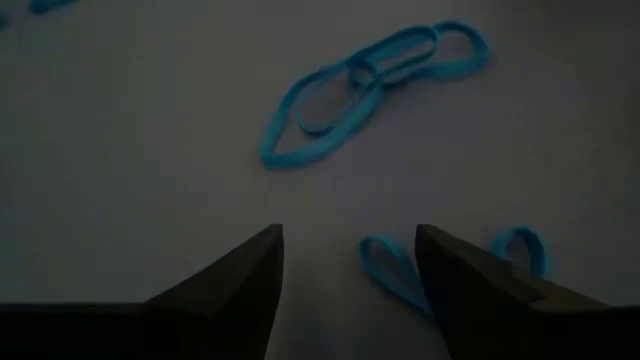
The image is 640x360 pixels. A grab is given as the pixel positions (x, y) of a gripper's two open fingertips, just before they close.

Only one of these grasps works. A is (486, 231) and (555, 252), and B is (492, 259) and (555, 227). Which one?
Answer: B

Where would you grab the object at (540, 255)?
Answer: [[469, 282], [585, 217]]

